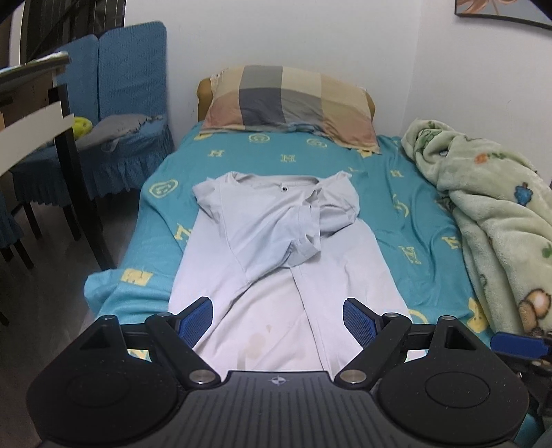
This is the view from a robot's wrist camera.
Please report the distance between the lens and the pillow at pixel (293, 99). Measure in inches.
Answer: 35.6 inches
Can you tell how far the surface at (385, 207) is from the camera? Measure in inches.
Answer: 22.1 inches
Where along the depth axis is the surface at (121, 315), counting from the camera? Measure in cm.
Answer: 28.5 centimeters
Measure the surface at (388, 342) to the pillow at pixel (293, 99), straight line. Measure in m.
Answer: 1.021 meters
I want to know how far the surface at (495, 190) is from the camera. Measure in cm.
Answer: 39.3 centimeters
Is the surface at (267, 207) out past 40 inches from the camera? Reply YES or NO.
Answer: NO
